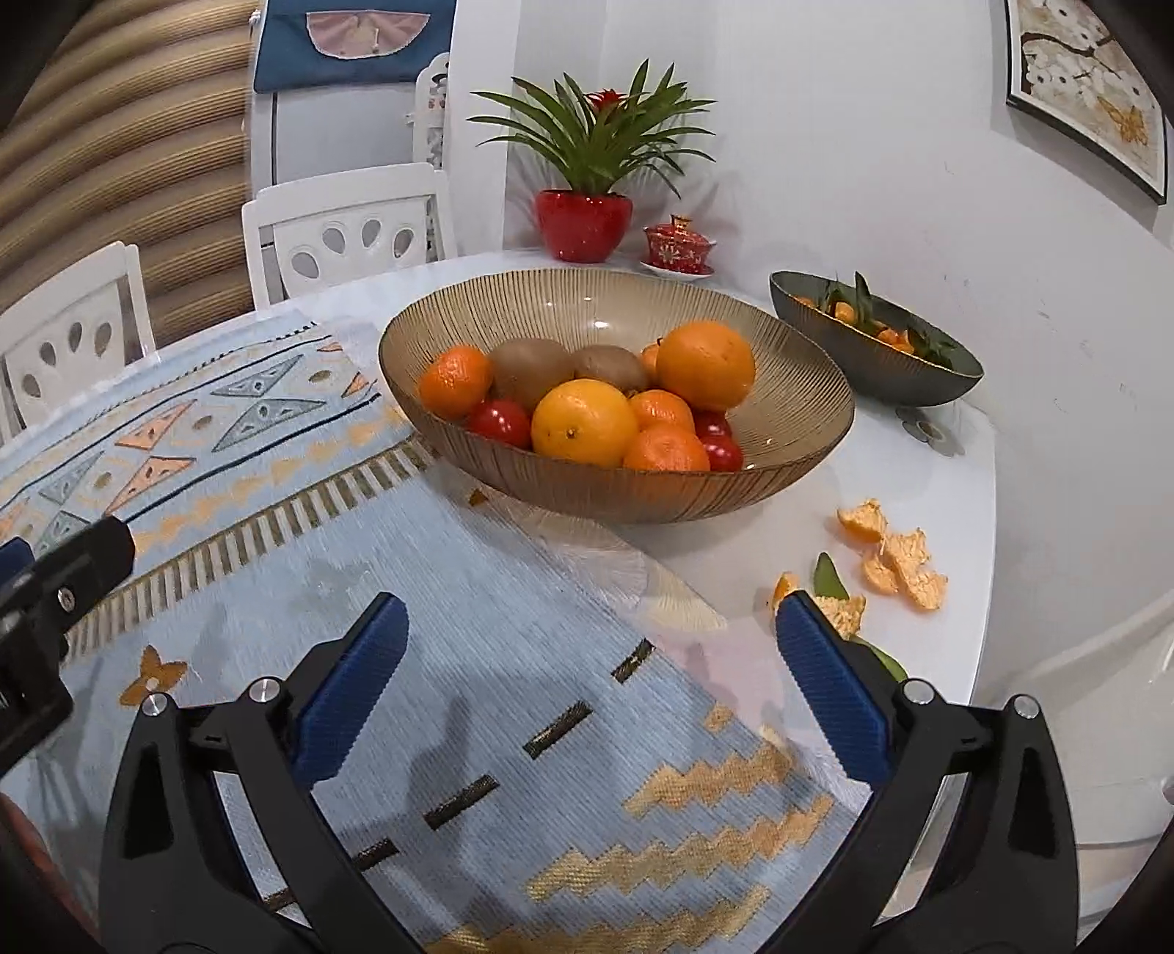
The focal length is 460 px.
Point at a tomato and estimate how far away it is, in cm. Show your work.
Pixel: (500, 423)
Opposite edges: (473, 412), (530, 429)
Span in the image = sqrt((530 - 473)^2 + (429 - 412)^2) = 59 px
Actual span ≈ 3.1 cm
Distance = focal length * actual span / span in the image = 460 * 3.1 / 59 = 24.2 cm
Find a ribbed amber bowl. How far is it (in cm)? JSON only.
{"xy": [800, 382], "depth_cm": 27.7}
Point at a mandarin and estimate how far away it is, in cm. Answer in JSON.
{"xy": [455, 381], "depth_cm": 22.1}
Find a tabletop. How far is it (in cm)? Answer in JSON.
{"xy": [946, 506], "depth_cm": 26.7}
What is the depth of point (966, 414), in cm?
42.3
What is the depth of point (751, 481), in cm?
15.6
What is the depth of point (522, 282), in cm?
33.4
